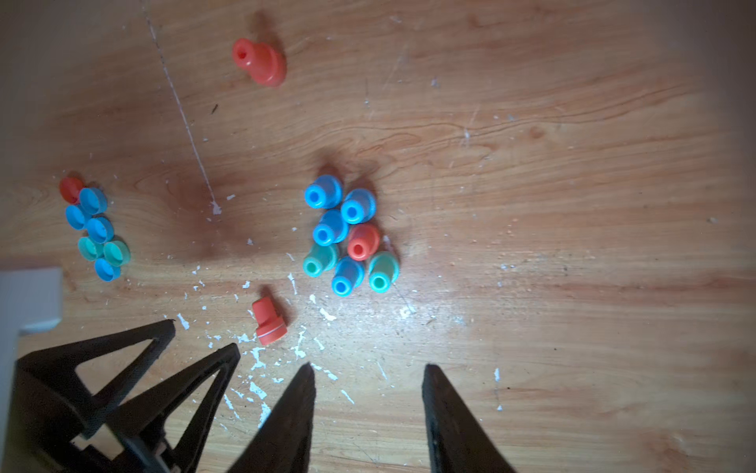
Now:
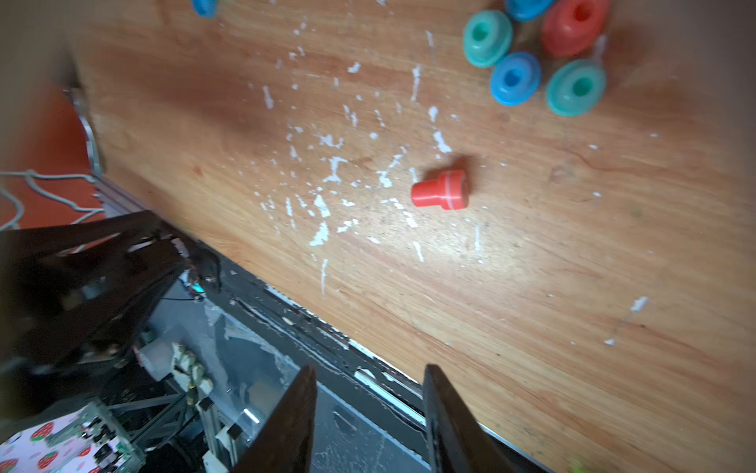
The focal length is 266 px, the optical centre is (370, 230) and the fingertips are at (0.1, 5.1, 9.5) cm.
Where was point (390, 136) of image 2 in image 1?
[290, 321]
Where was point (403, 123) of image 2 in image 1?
[296, 310]
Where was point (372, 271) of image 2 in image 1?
[320, 428]
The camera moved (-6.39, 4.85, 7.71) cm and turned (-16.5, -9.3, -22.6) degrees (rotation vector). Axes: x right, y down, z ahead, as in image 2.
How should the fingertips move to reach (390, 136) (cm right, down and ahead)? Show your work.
In image 1: (290, 321)
Lens distortion: small, but non-square pixels can throw off triangulation
Depth by eye ≈ 21.5 cm
Right of the camera ≈ 1.6 cm
Down from the camera ≈ -7.1 cm
Offset = (right, down, depth) - fingertips = (1.6, -7.1, 21.5) - (0.1, 5.1, 9.5) = (1.5, -12.2, 12.0) cm
Between the fingers? no
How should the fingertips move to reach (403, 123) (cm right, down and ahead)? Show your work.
In image 1: (296, 310)
Lens distortion: small, but non-square pixels can throw off triangulation
Depth by eye ≈ 20.6 cm
Right of the camera ≈ 2.6 cm
Down from the camera ≈ -7.7 cm
Offset = (right, down, depth) - fingertips = (2.6, -7.7, 20.6) - (0.1, 5.1, 9.5) = (2.5, -12.8, 11.1) cm
Between the fingers? no
